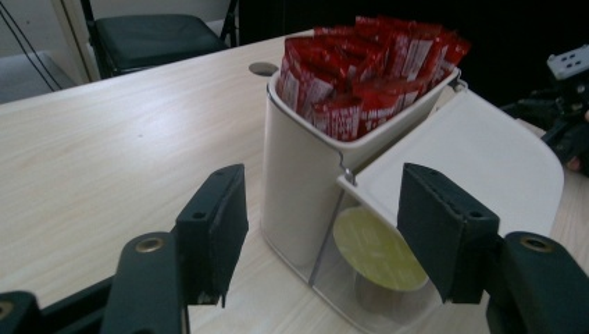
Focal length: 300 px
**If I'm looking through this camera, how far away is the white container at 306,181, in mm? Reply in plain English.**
The distance between the lens and the white container at 306,181 is 173 mm.

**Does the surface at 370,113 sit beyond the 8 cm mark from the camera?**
yes

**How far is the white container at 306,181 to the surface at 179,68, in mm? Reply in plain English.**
distance from the white container at 306,181 to the surface at 179,68 is roughly 352 mm

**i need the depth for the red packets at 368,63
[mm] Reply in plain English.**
Along the camera's viewing axis, the red packets at 368,63 is 172 mm out.

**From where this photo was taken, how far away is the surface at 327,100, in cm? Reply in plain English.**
In camera coordinates, the surface at 327,100 has a depth of 16.2 cm.

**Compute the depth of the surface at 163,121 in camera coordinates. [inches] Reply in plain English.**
The z-distance from the camera to the surface at 163,121 is 13.7 in.

